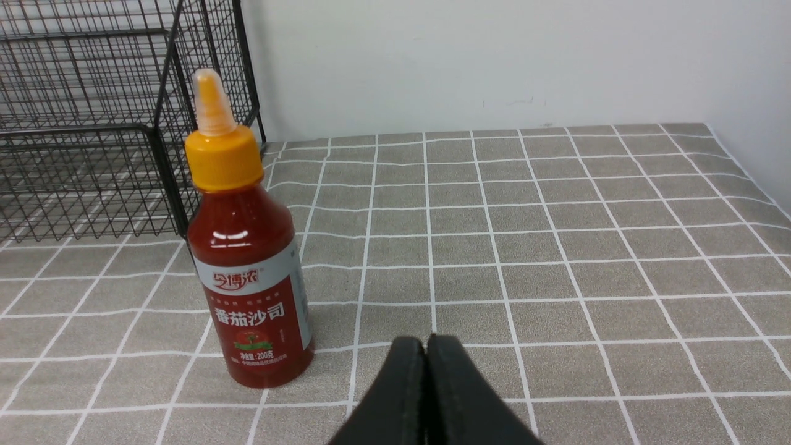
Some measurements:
the red sauce bottle physical width (millimeters)	51
depth to the red sauce bottle (millimeters)	273
